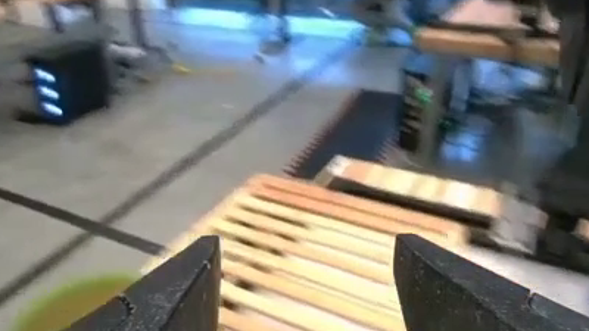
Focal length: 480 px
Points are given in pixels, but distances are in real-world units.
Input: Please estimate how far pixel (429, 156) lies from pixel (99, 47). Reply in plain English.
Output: Somewhere around 2.42 m.
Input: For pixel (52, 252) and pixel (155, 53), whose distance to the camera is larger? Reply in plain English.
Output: Pixel (155, 53).
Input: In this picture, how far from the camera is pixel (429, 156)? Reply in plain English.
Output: Somewhere near 2.28 m.
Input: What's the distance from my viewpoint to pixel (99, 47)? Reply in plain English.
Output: Pixel (99, 47) sits about 3.33 m away.
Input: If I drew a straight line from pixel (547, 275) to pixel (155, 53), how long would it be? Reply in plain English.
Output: Roughly 4.21 m.
